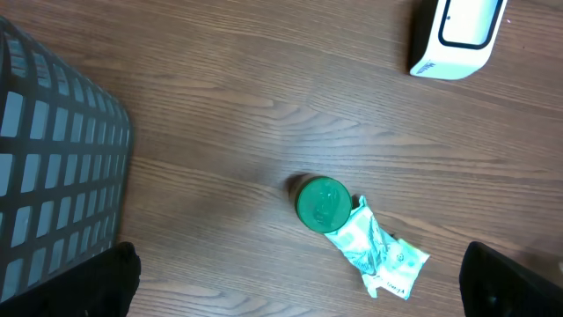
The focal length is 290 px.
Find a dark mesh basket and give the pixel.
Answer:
(53,167)

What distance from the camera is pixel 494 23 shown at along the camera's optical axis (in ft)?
1.195

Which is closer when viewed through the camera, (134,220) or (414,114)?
(134,220)

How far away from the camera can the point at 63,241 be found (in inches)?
9.48

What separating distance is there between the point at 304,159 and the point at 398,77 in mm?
190

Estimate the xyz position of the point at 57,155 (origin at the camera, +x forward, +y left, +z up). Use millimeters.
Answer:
(216, 172, 3)

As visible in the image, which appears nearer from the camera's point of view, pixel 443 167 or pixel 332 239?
pixel 332 239

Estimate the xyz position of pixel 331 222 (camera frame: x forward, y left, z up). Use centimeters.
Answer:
(33.4, -5.6, -7.4)

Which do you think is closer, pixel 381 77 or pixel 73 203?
pixel 73 203

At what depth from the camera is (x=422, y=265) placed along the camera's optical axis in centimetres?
43.1

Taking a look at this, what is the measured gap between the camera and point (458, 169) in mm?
436

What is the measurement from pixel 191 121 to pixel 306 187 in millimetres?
195

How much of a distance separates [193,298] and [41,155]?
291mm

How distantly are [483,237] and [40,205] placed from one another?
0.547m

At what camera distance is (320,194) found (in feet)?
1.088

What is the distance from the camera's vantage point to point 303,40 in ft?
1.376

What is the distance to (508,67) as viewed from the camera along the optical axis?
44.4 cm

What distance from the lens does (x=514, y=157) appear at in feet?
1.455
